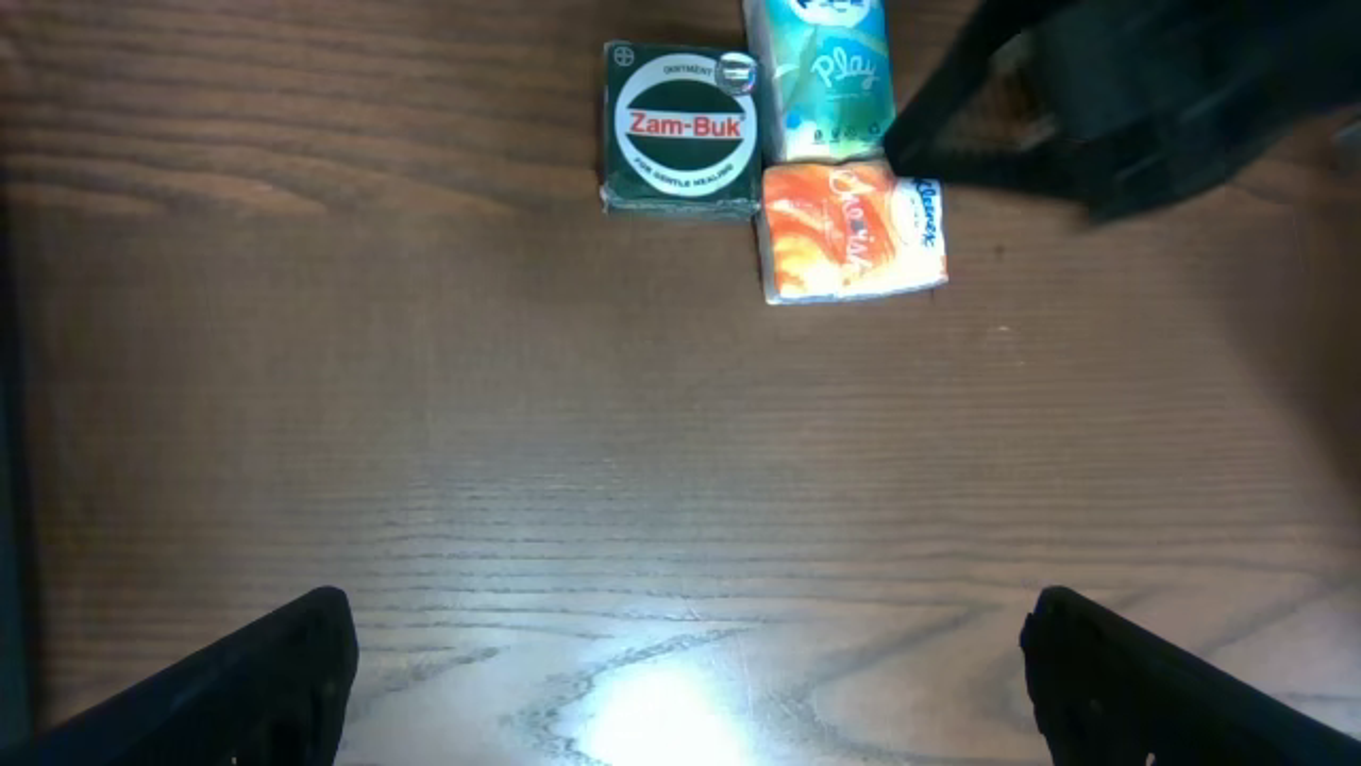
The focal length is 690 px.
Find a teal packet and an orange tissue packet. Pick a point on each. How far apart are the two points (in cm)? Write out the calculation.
Teal packet: at (819, 39), depth ≈ 26.7 cm
Orange tissue packet: at (847, 226), depth ≈ 27.3 cm
Offset across the image ≈ 7.3 cm
Depth offset = 27.3 − 26.7 = 0.6 cm
Total distance = √(offset across the image² + depth offset²) = √(7.3² + 0.6²) = 7.3 cm
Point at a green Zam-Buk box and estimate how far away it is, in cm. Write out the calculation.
Location: (683, 141)
Opposite edges: (680, 215), (683, 47)
Apparent span = √((683 − 680)² + (215 − 47)²) = 168 px
True span ≈ 6.5 cm
Depth = focal length × true span ÷ apparent span = 690 × 6.5 ÷ 168 = 26.7 cm
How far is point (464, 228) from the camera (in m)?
0.28
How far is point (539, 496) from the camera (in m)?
0.29
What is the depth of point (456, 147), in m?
0.28
